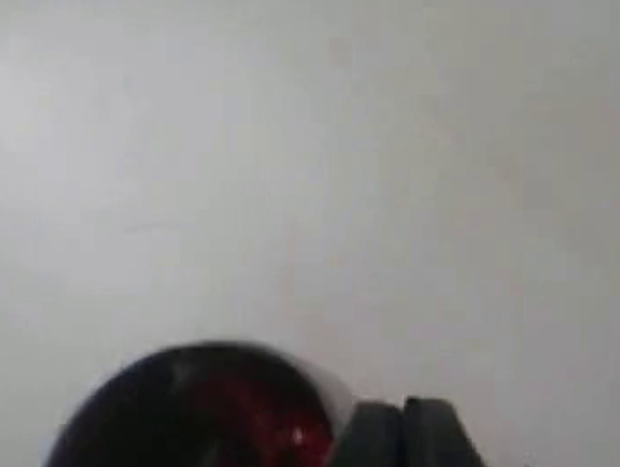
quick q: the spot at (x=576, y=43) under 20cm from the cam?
No.
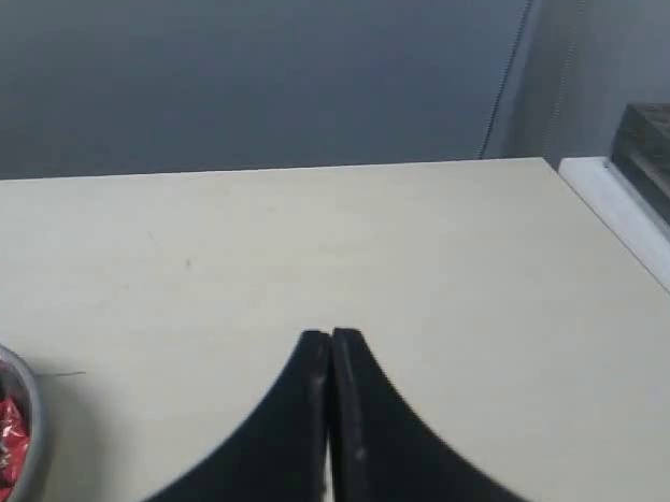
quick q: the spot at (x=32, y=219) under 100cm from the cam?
Yes.
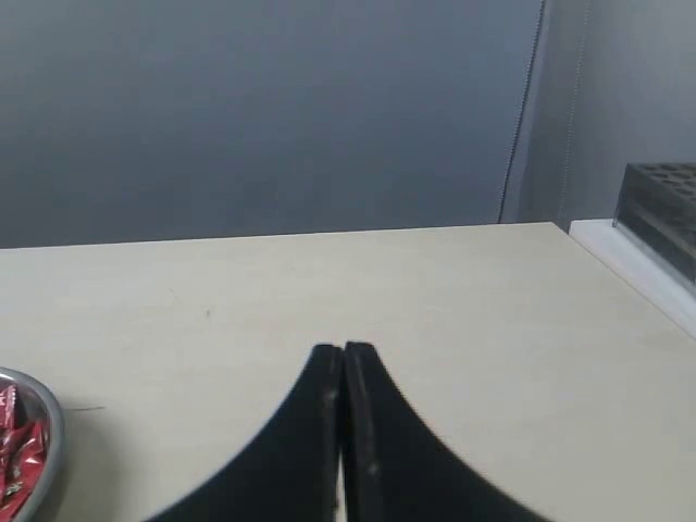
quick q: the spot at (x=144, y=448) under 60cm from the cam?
Yes.
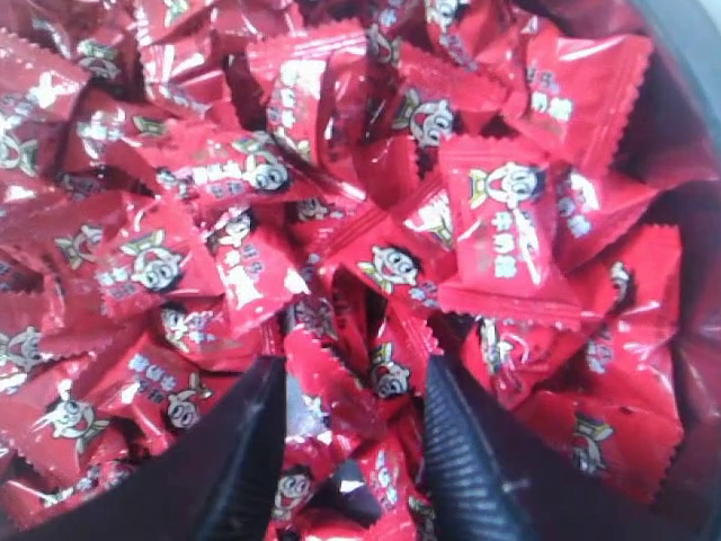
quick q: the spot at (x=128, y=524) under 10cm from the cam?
Yes.
